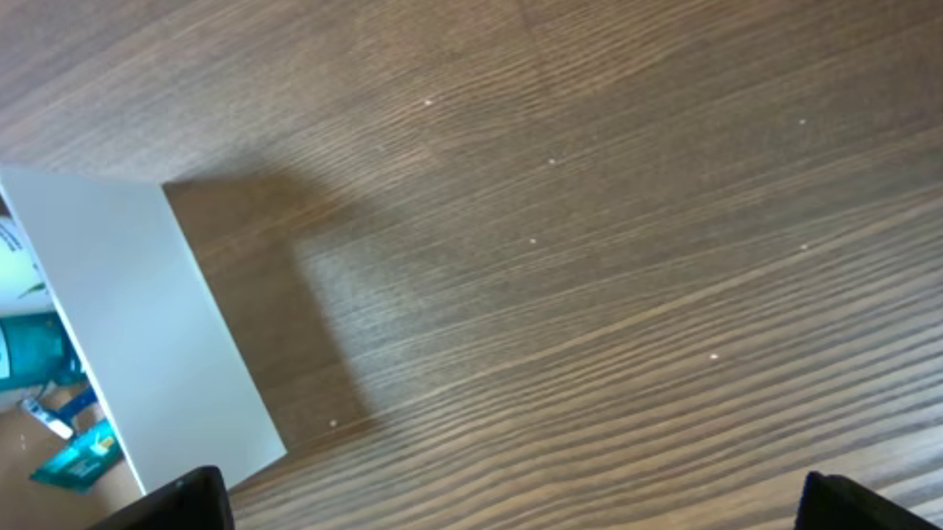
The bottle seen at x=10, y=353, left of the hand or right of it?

left

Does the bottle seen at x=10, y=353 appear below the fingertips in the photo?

no

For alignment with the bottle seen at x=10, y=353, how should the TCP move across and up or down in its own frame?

10.6 in to the left and 3.9 in down

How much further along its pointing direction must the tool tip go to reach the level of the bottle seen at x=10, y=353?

7.8 in

